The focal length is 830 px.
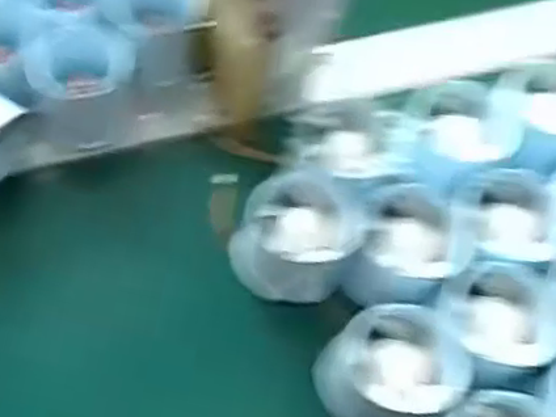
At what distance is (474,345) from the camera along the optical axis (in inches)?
17.01

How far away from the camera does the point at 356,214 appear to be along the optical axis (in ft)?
1.46

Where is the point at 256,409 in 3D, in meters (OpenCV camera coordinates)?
(-0.017, 0.141, 0.599)

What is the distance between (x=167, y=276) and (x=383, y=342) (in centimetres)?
20.3

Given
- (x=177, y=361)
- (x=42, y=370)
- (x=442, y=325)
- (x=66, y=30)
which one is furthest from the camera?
(x=177, y=361)

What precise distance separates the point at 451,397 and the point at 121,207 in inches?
9.81

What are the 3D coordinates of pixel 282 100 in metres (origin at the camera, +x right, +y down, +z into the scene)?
(0.002, -0.064, 0.496)

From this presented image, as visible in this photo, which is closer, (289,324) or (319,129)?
(319,129)

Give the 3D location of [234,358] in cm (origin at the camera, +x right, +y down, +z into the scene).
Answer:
(-3.2, 10.6, 60.1)

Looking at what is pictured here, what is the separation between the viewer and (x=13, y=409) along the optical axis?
20.51 inches

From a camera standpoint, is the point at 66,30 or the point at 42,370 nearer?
the point at 66,30

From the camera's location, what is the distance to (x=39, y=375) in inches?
20.98

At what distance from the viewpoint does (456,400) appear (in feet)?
1.34

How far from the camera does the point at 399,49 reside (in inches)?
24.69

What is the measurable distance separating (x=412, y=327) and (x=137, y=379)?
224 millimetres

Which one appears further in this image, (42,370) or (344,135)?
(42,370)

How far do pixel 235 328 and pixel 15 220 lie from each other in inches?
7.10

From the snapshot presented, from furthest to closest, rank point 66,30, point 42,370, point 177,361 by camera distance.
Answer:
1. point 177,361
2. point 42,370
3. point 66,30

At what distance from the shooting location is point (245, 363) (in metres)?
0.60

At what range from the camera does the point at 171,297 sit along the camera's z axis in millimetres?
584

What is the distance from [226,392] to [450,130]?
242 mm

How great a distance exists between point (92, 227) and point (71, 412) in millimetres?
124

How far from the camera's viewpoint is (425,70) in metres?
0.63
